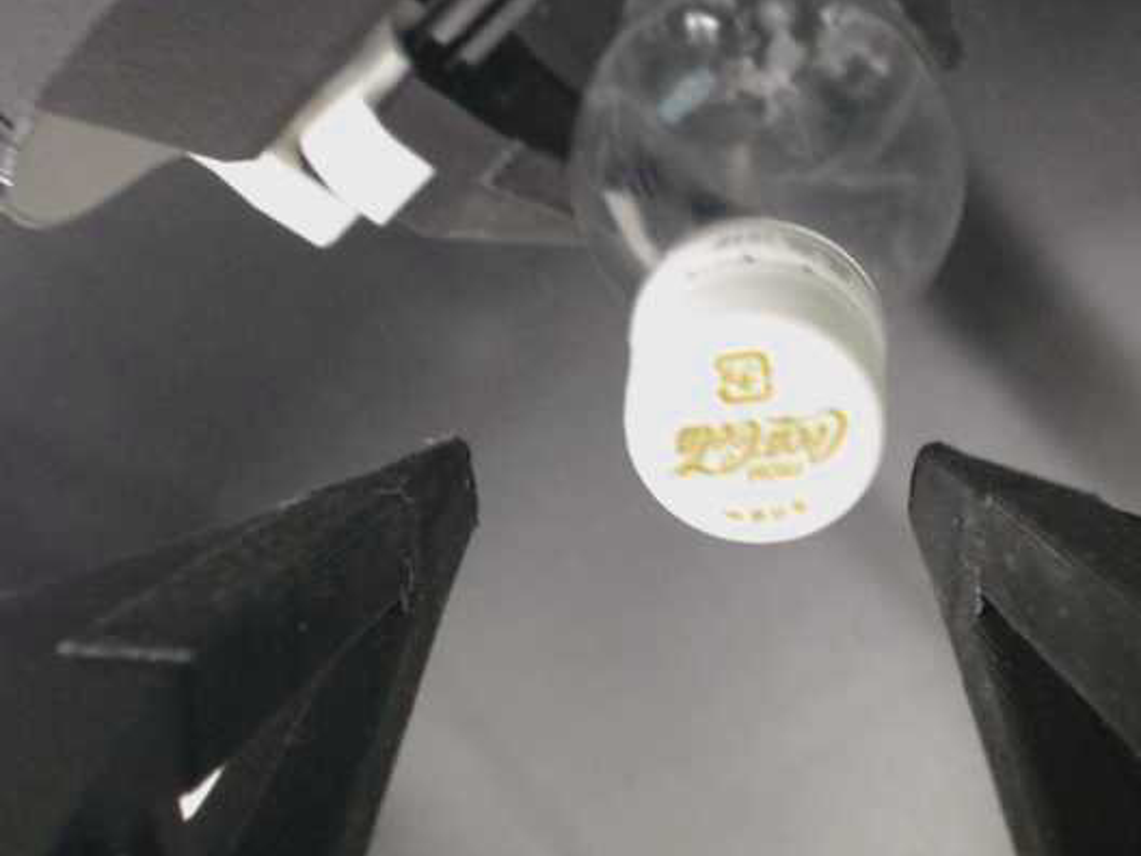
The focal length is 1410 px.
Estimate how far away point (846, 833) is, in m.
0.462
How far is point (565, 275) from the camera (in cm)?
36.7
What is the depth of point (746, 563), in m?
0.408
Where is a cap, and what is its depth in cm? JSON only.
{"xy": [755, 413], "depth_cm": 16.1}
